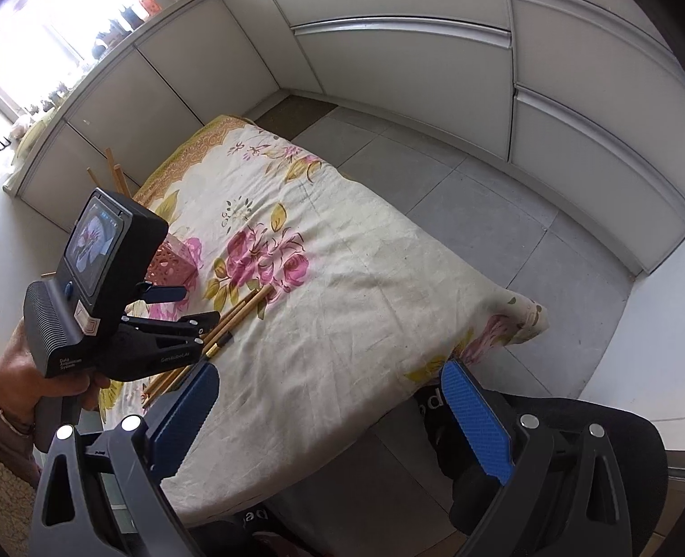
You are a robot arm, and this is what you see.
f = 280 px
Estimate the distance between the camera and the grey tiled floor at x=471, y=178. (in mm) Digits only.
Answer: 643
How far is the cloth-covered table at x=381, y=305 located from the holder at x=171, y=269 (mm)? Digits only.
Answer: 291
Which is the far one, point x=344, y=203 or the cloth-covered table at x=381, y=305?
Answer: point x=344, y=203
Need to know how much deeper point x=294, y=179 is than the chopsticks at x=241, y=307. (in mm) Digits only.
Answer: 68
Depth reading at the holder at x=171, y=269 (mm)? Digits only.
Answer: 338
